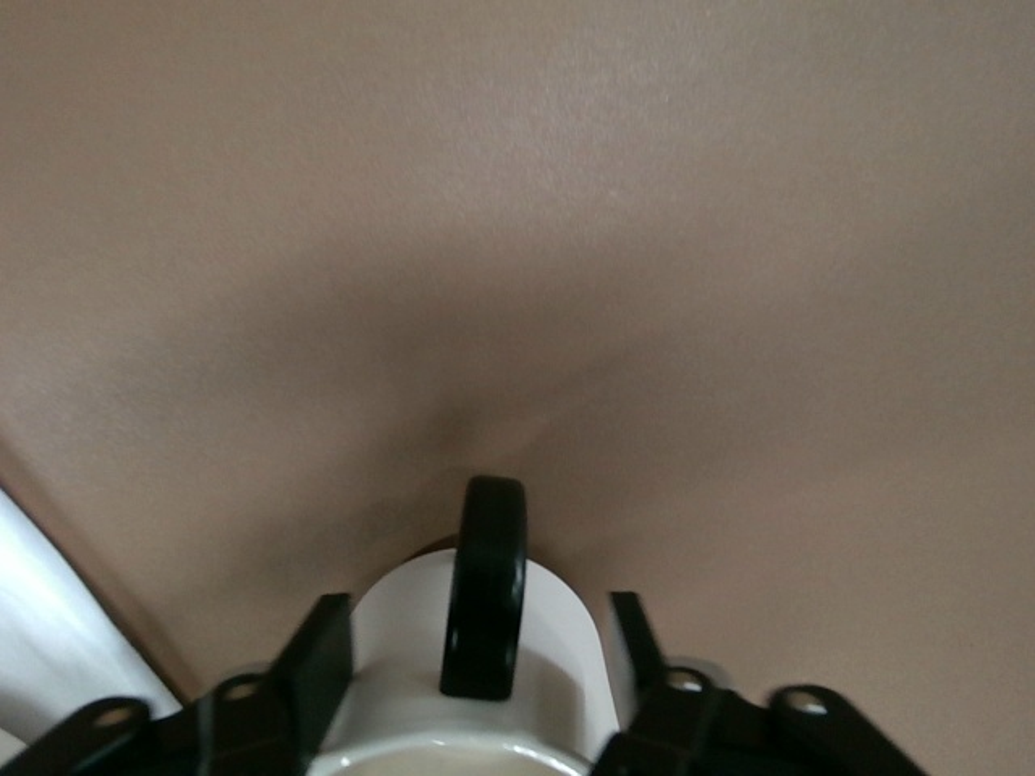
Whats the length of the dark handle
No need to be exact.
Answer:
5 cm.
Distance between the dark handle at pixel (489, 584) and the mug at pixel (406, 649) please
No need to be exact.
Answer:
3 cm.
